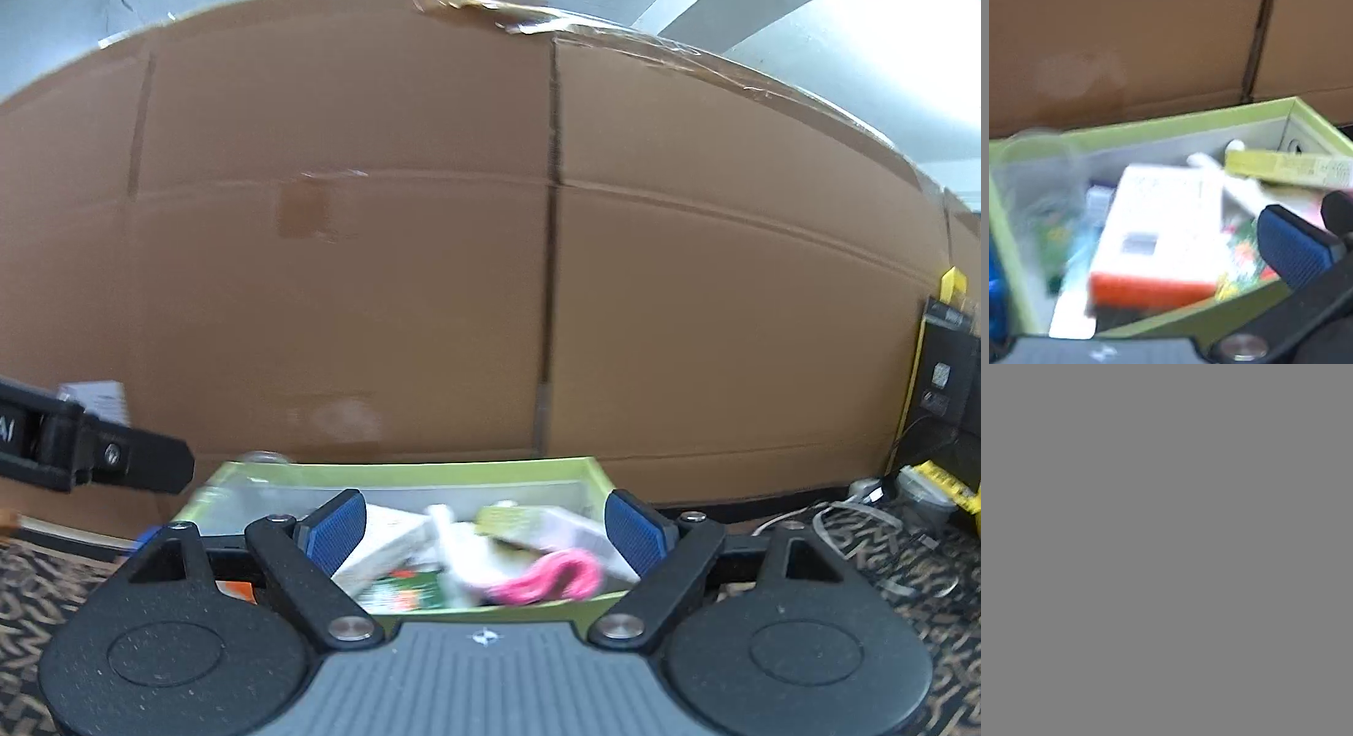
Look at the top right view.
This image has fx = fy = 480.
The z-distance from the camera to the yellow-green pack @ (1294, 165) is 341 millimetres.
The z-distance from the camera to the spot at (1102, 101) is 342 millimetres.
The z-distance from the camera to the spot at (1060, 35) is 291 millimetres.
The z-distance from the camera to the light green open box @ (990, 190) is 263 millimetres.
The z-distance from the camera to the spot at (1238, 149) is 390 millimetres.
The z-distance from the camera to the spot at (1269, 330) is 69 millimetres.
